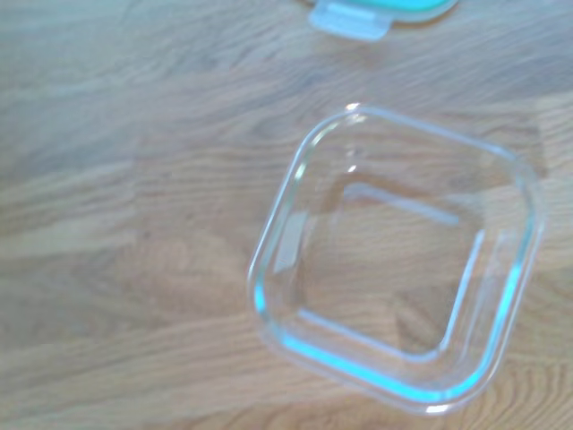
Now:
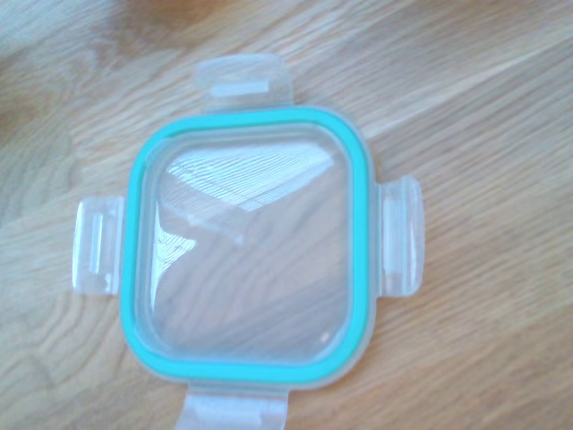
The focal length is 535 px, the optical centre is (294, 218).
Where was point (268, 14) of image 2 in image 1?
out of view
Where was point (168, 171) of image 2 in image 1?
out of view
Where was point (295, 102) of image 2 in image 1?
out of view
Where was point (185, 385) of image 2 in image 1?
[310, 4]
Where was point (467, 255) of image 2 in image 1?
out of view
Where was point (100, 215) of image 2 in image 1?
out of view
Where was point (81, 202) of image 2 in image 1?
out of view
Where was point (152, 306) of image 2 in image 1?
out of view
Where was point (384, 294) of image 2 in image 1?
out of view
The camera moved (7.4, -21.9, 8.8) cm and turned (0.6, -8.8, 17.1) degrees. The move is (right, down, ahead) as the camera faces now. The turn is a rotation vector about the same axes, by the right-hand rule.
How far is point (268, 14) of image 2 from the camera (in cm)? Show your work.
Match in image 1: out of view, so can't triangulate
Depth ~ 28.5 cm
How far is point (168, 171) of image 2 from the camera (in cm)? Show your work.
Match in image 1: out of view, so can't triangulate
Depth ~ 28.5 cm
